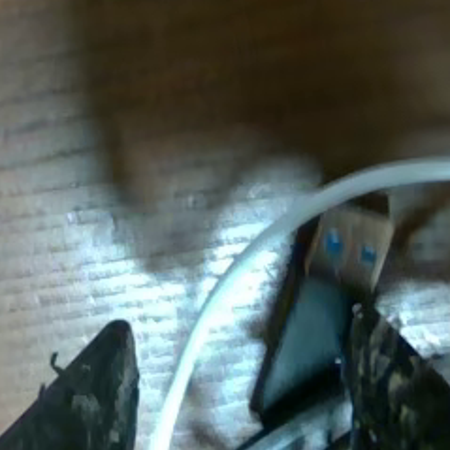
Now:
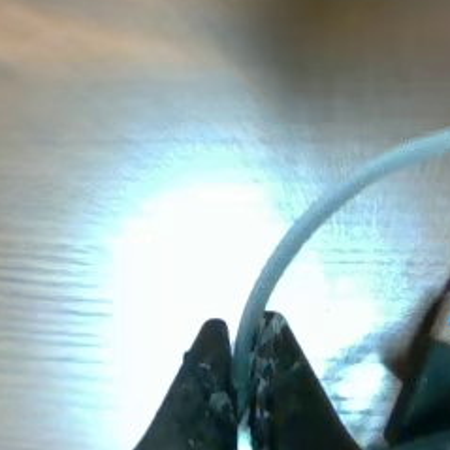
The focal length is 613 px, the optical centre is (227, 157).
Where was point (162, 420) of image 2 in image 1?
on the gripper
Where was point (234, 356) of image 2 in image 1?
on the gripper
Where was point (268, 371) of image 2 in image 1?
on the gripper
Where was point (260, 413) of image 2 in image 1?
on the gripper
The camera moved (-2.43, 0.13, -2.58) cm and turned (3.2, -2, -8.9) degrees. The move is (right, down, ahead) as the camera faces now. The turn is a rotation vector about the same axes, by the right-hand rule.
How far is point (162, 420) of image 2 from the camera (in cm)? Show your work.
In image 1: it moves with the camera, so can't triangulate
Estimated depth ≈ 7.0 cm
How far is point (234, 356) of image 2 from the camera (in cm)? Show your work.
In image 1: it moves with the camera, so can't triangulate
Estimated depth ≈ 8.5 cm
